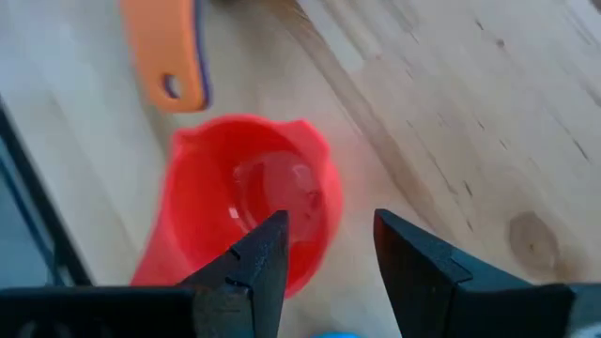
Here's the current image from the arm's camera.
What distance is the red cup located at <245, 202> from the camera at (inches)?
6
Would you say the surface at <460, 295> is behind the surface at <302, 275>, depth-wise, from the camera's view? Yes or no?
no
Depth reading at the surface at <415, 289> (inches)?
3
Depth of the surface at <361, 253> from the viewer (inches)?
6
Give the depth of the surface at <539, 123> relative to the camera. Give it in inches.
5
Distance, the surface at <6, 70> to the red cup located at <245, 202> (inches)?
9
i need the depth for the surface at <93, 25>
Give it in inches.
8
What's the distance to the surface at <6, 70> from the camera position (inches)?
9
